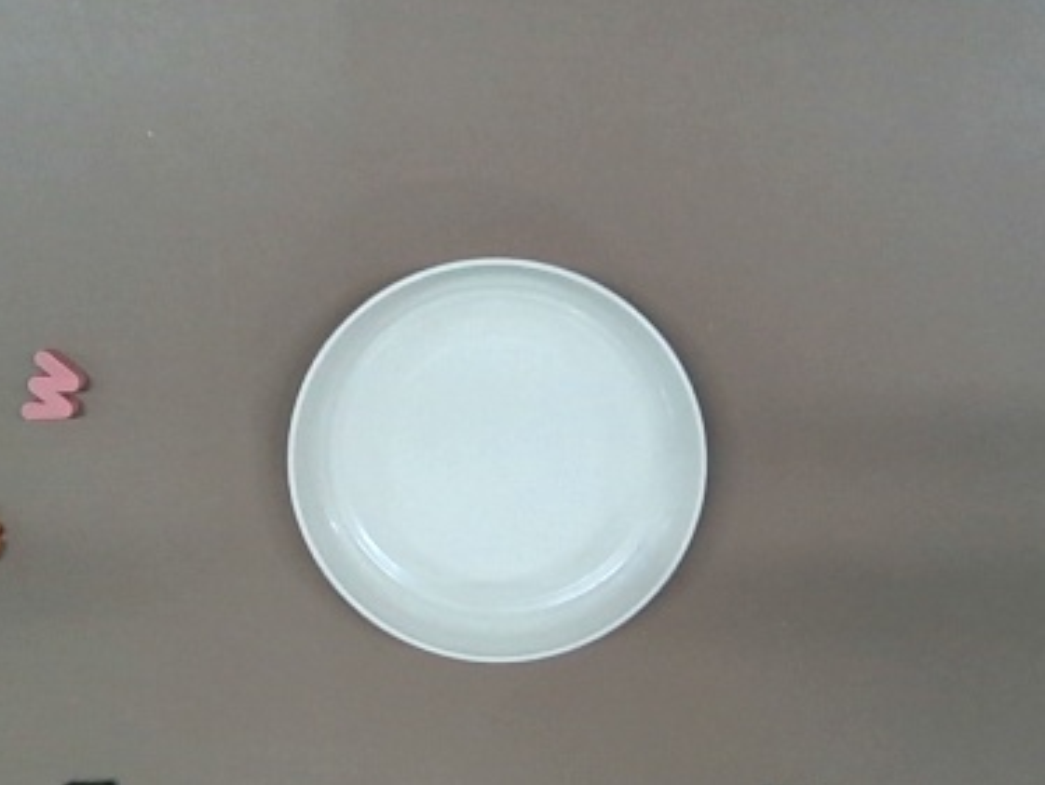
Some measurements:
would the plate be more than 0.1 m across Yes
